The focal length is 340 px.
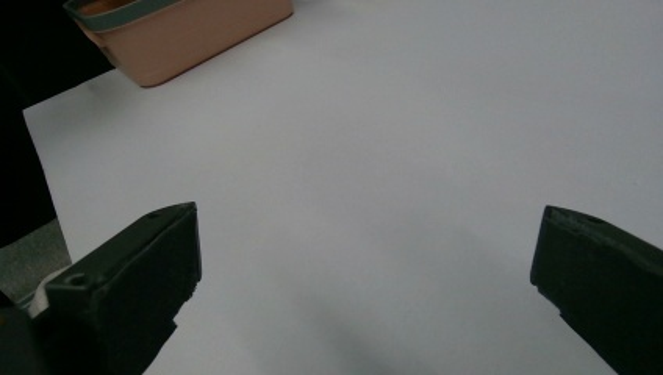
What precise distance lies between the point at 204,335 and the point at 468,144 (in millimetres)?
196

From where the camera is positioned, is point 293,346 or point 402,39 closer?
point 293,346

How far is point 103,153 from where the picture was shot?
334mm

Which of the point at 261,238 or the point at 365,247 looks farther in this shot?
the point at 261,238

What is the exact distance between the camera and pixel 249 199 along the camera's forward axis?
9.44 inches

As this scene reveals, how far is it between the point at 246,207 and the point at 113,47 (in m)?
0.293

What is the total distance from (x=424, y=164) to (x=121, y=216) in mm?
228

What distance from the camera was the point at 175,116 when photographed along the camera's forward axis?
1.162ft

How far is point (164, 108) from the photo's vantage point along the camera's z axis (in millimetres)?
374

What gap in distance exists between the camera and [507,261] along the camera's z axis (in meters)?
0.164

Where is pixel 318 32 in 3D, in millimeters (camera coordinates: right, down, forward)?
(-16, -198, 432)

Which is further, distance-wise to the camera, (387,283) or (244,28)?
(244,28)

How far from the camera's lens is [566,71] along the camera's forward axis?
0.258m

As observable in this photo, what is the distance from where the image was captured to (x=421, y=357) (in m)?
0.144

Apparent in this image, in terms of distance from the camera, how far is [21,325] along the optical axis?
0.051m

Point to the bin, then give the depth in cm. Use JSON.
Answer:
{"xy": [188, 30], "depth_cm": 40.9}

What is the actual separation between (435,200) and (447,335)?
78mm

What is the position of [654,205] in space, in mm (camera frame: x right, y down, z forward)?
(159, 9, 166)
